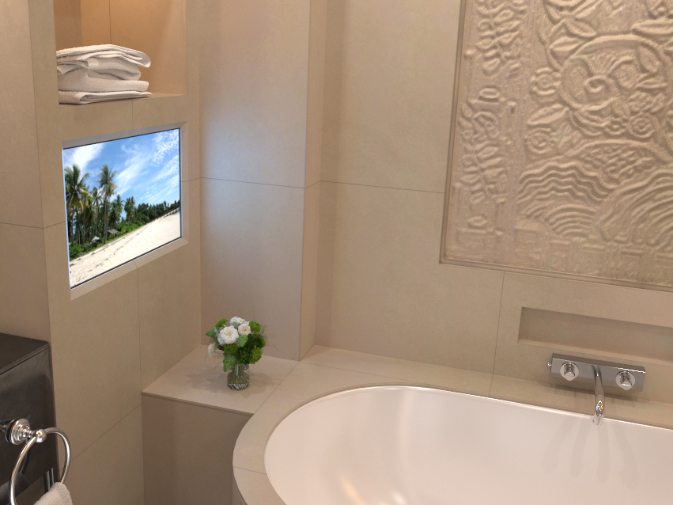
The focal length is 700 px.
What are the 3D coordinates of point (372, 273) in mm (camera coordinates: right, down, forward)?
(125, 71, 2404)

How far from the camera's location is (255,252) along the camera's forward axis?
2.35 metres

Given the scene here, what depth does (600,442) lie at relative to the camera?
2.13 metres

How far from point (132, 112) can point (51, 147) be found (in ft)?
1.12

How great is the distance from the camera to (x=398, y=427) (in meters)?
2.28

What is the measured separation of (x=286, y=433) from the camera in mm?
2058

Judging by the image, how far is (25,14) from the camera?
151 cm

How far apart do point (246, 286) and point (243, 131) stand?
1.72 ft

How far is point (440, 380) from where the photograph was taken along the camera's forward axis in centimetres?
231

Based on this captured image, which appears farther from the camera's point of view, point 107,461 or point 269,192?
point 269,192

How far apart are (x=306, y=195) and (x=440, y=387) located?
753 millimetres

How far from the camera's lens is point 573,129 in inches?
83.4

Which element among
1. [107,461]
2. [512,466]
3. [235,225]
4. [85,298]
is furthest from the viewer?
[235,225]

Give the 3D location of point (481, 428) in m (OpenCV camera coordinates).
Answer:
(0.46, 0.56, 2.23)

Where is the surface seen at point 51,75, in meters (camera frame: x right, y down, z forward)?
(-0.65, -0.40, 1.60)

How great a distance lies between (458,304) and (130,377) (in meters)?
1.06

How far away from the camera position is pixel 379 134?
2274mm

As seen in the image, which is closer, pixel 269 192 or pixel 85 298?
pixel 85 298

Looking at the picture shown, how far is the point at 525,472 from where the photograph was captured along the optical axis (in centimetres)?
217

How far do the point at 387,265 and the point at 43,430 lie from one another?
1.19 m

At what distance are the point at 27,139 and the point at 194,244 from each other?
0.84 meters

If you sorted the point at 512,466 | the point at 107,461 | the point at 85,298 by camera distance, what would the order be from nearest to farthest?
1. the point at 85,298
2. the point at 107,461
3. the point at 512,466

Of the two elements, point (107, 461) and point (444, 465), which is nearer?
point (107, 461)
